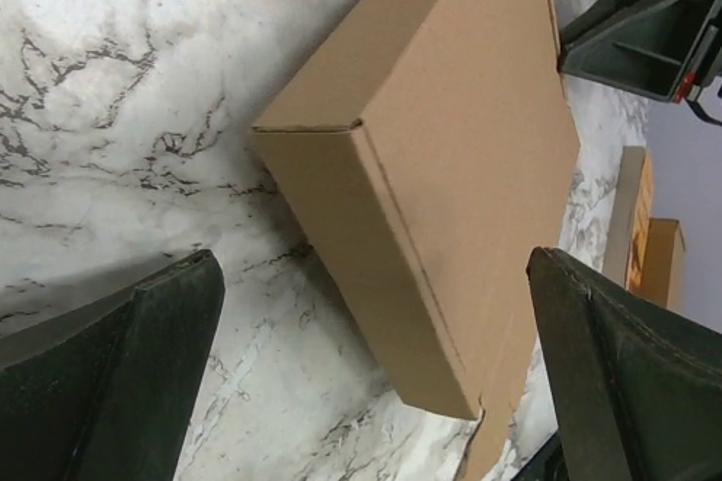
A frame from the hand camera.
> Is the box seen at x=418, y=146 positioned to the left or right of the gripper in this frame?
right
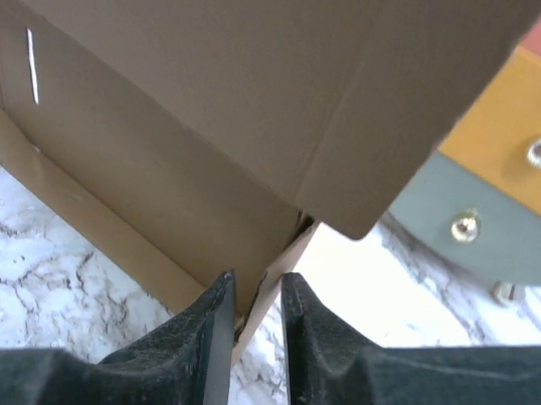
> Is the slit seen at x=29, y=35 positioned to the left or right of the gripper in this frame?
left
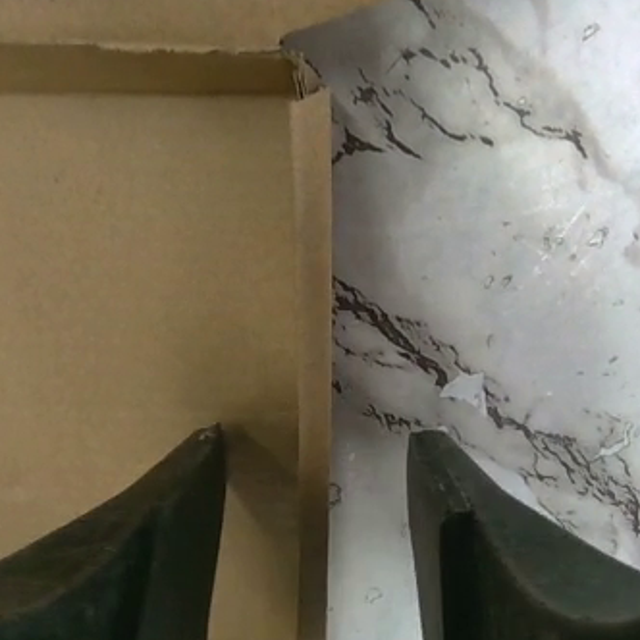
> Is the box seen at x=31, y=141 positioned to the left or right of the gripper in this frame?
left
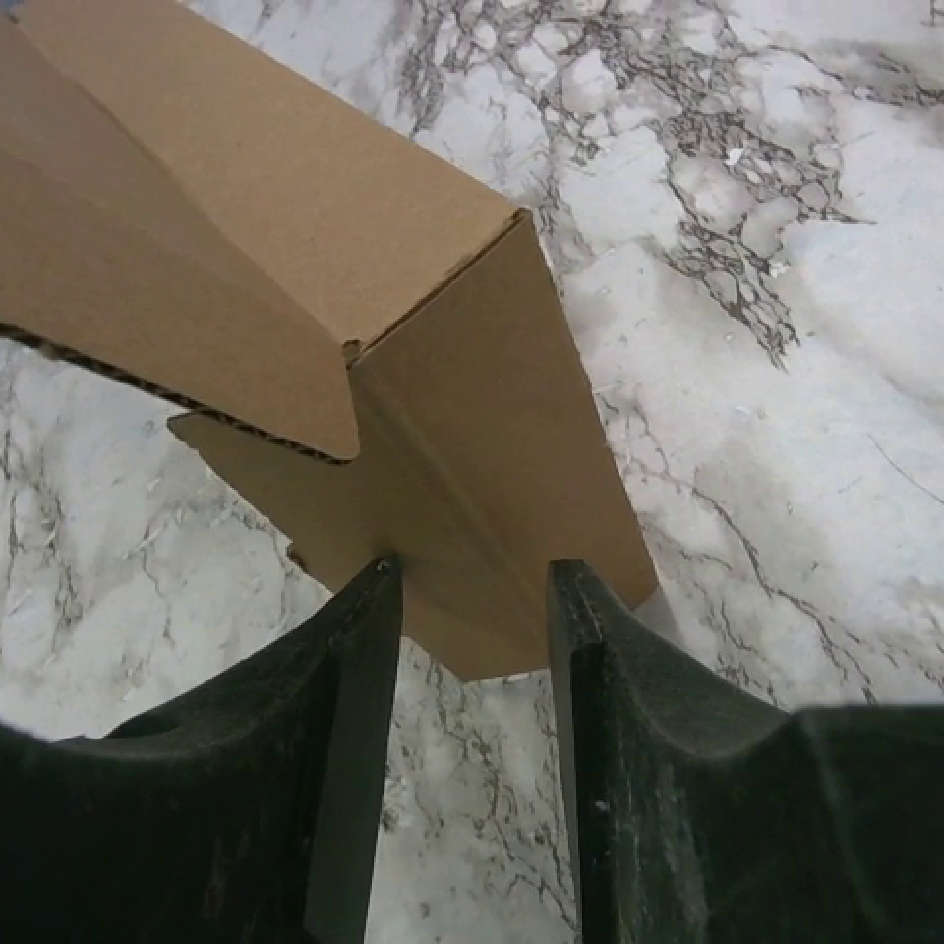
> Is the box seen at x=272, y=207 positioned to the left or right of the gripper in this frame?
left
